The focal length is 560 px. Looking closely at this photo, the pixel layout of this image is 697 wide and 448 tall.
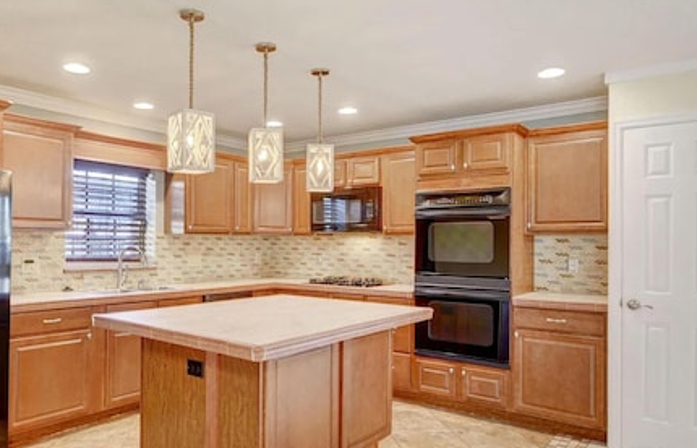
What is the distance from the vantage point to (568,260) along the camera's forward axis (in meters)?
4.63

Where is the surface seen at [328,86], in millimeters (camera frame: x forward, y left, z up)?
(3987, 154, 987)

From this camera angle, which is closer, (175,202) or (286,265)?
(175,202)

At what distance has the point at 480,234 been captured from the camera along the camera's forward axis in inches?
177

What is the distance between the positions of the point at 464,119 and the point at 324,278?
209cm

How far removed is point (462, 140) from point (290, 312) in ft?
7.29

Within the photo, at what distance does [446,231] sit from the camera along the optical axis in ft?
15.3

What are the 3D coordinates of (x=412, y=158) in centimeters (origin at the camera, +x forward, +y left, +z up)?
(512, -57, 60)

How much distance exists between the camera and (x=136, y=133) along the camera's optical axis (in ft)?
16.2

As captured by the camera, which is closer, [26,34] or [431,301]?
[26,34]

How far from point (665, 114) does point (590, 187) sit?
0.74 meters

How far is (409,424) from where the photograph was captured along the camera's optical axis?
4.18 metres

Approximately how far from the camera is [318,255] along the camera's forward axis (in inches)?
239

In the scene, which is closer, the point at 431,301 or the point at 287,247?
the point at 431,301

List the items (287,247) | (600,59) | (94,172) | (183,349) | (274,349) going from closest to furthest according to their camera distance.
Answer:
(274,349)
(183,349)
(600,59)
(94,172)
(287,247)

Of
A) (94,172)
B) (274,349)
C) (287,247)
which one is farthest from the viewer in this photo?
(287,247)

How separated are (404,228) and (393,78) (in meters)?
1.68

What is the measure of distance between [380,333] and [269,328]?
1.06 metres

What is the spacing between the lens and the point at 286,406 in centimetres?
267

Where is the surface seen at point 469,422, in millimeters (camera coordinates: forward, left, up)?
(4286, -878, -1468)

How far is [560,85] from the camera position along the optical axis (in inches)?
161

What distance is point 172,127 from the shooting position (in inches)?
98.8

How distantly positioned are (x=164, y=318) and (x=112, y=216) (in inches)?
90.5
